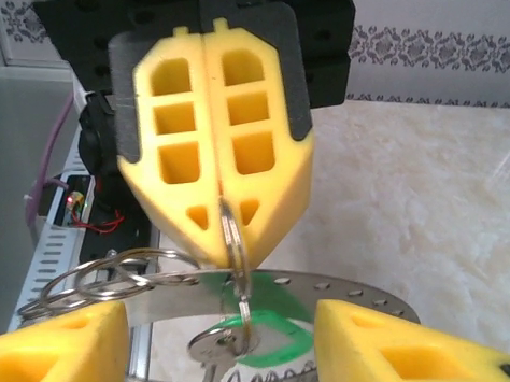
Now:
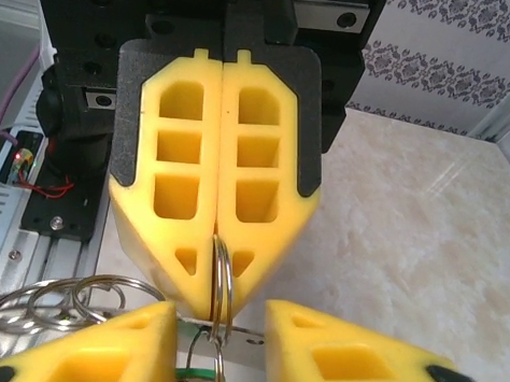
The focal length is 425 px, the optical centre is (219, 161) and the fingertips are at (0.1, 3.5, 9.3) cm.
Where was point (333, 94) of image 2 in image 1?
[331, 44]
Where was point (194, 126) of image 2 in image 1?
[185, 97]
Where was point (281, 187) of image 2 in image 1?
[275, 136]
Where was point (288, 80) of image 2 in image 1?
[265, 35]
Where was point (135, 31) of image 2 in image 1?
[122, 27]
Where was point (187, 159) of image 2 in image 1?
[185, 128]
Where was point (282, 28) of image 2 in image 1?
out of view
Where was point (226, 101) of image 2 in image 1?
[210, 69]
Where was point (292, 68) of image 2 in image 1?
[267, 23]
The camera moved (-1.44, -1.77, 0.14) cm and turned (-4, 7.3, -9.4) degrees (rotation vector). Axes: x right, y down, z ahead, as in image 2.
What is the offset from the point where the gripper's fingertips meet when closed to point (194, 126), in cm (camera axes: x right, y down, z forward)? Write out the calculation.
Match in image 1: (185, 97)
Lens distortion: small
Corrected for the turn = (185, 97) rotated by (4, -7.3, 9.4) degrees = (143, 56)
Shift in y = 56 - 126 = -70 px
Pixels from centre = 56 - 161 = -105 px
Depth = (focal length * move down - pixels from centre * move ahead) / shift = (425 * (-1.77) - (-105) * 0.14) / (-70) = (-752.25 - (-14.7)) / (-70) = -737.55 / (-70) = 10.5 cm
Right of the camera = (x - centre x) * depth / focal length = (194 - 219) * 10.5 / 425 = -0.6 cm
Down from the camera = (y - centre y) * depth / focal length = (126 - 161) * 10.5 / 425 = -0.9 cm
From the fingertips = (right, down, depth) - fingertips = (-0.6, -0.9, 10.5) - (0.1, 3.5, 9.3) = (-0.7, -4.4, 1.2) cm
Would closing now pinch that exact spot? no
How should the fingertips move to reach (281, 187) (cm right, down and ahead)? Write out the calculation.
Match in image 1: (275, 136)
Lens distortion: small
Corrected for the turn = (275, 136) rotated by (4, -7.3, 9.4) degrees = (227, 112)
Shift in y = 112 - 187 = -75 px
Pixels from centre = 112 - 161 = -49 px
Depth = (focal length * move down - pixels from centre * move ahead) / shift = (425 * (-1.77) - (-49) * 0.14) / (-75) = (-752.25 - (-6.86)) / (-75) = -745.39 / (-75) = 9.9 cm
Right of the camera = (x - centre x) * depth / focal length = (281 - 219) * 9.9 / 425 = 1.4 cm
Down from the camera = (y - centre y) * depth / focal length = (187 - 161) * 9.9 / 425 = 0.6 cm
From the fingertips = (right, down, depth) - fingertips = (1.4, 0.6, 9.9) - (0.1, 3.5, 9.3) = (1.3, -2.9, 0.6) cm
Would closing now pinch that exact spot? no
